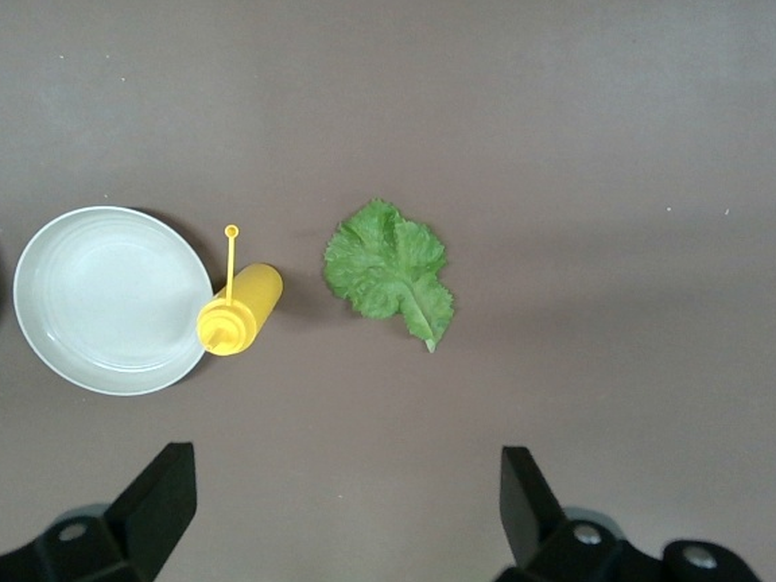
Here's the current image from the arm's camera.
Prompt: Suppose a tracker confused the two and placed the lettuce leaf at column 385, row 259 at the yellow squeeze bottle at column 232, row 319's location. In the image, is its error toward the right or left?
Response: left

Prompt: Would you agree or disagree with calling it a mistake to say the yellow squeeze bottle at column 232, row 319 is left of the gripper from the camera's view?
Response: disagree

